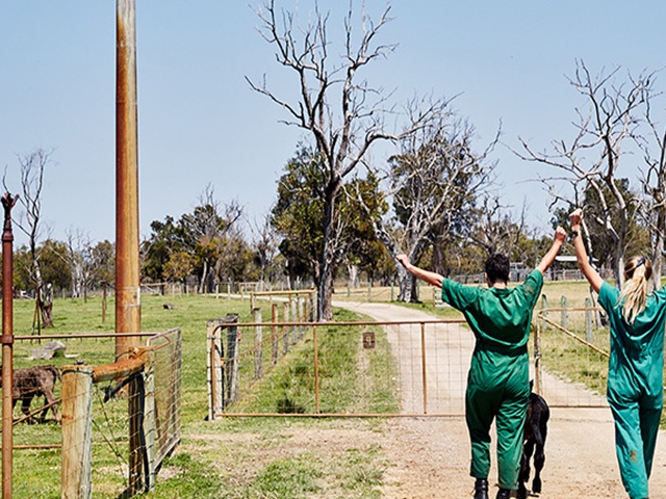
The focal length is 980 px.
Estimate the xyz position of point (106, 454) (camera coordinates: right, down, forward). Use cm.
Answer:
(-242, 220, 1068)

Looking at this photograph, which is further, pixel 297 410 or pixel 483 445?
pixel 297 410

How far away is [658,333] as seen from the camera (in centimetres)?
643

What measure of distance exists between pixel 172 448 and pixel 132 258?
8.90 ft

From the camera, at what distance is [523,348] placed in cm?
686

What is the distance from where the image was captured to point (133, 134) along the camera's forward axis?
1230cm

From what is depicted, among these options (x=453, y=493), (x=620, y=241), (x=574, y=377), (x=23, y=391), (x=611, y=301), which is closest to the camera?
(x=611, y=301)

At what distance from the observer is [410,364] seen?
19753 millimetres

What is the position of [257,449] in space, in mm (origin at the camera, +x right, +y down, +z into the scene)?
(-851, 2269, 11169)

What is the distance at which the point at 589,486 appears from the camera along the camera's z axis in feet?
28.8

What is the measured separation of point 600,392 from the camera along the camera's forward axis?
49.1ft

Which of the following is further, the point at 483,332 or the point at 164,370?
the point at 164,370

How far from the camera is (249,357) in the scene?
21248 millimetres

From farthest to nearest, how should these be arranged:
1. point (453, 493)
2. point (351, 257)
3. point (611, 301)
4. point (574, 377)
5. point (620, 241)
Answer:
point (351, 257)
point (620, 241)
point (574, 377)
point (453, 493)
point (611, 301)

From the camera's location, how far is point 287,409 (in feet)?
46.9

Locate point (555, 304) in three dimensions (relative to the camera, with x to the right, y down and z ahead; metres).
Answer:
(9.93, 2.44, 43.28)

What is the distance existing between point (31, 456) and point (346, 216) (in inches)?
1723

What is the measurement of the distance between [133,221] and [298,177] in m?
49.5

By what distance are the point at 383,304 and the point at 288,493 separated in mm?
50647

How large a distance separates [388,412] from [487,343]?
285 inches

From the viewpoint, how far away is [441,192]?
6104 cm

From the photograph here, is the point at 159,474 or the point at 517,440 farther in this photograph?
the point at 159,474

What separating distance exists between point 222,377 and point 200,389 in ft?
10.4
